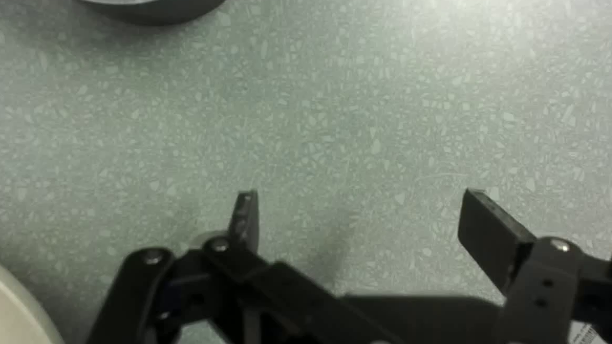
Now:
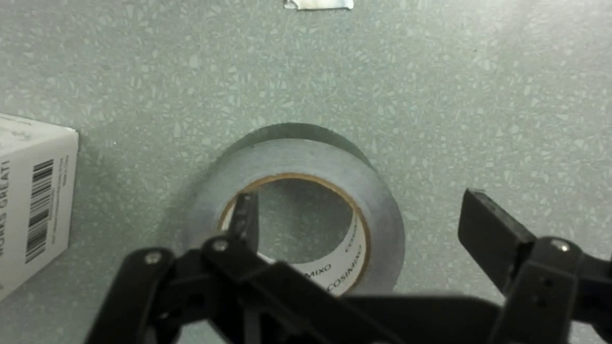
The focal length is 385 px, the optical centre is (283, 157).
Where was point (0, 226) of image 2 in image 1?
out of view
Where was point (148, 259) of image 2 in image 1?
on the gripper
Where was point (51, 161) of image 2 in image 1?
out of view
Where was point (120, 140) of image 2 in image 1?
out of view
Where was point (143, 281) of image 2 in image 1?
on the gripper
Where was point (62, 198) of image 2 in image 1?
out of view
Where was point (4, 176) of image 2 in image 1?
out of view
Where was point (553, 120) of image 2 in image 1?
out of view
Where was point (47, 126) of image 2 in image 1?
out of view
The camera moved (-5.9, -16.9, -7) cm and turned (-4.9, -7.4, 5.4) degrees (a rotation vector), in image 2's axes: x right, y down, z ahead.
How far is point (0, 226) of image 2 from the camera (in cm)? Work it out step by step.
Same point in image 1: out of view, so can't triangulate
Depth ≈ 19.7 cm
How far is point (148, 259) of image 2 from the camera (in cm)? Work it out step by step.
Same point in image 1: it moves with the camera, so can't triangulate
Depth ≈ 10.6 cm
